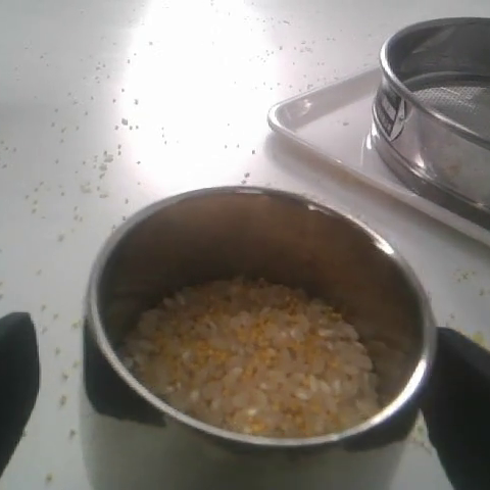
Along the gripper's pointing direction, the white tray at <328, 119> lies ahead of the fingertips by 0.249 metres.
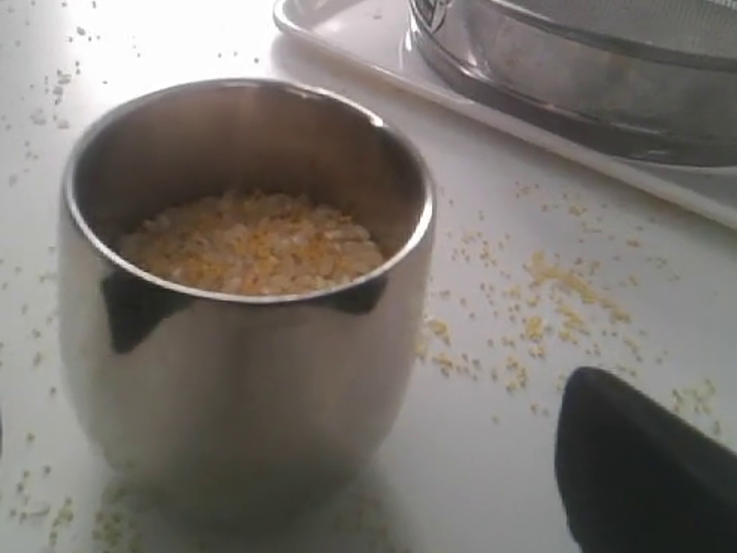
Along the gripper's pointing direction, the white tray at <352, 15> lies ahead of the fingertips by 0.291 metres.
